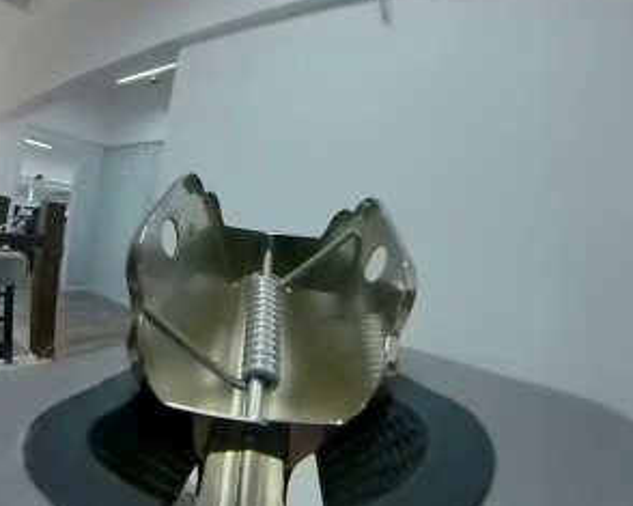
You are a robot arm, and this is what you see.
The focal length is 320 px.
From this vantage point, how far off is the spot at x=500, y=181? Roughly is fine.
89 cm
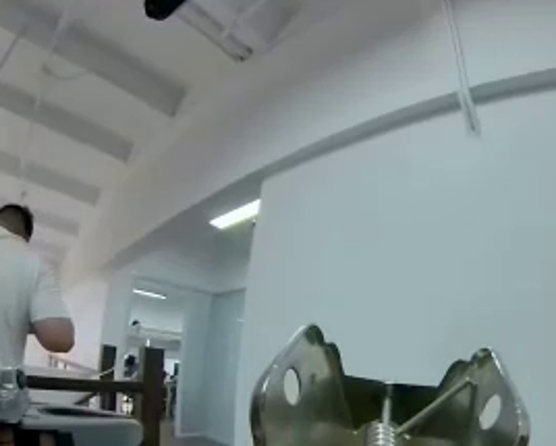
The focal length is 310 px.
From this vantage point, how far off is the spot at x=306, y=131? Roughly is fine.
150 cm
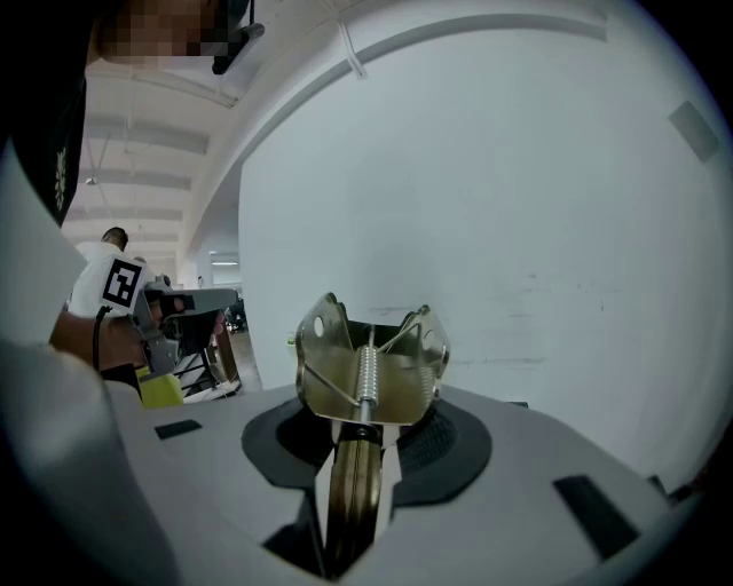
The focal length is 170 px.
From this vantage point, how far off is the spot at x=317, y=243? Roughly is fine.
60 cm
